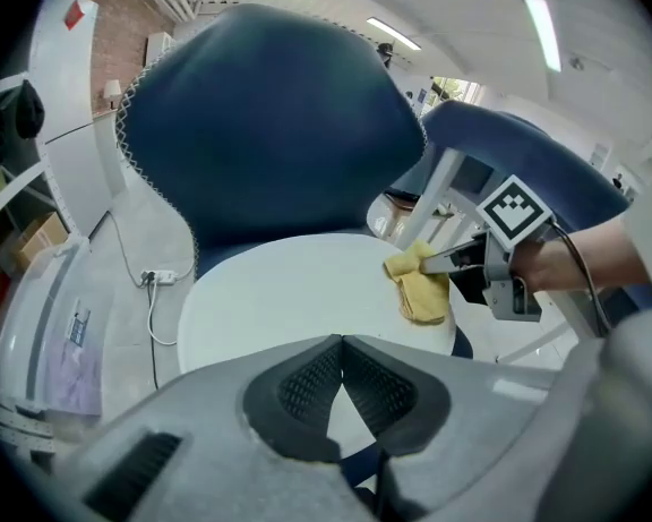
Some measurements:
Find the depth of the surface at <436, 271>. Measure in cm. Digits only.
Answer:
23.3
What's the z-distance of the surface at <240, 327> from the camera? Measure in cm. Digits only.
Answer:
19.6
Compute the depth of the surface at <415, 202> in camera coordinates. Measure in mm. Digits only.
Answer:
626
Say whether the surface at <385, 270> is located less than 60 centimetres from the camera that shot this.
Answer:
yep
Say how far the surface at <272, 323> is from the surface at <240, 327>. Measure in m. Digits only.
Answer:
0.040
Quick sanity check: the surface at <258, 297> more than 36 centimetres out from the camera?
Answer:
nope
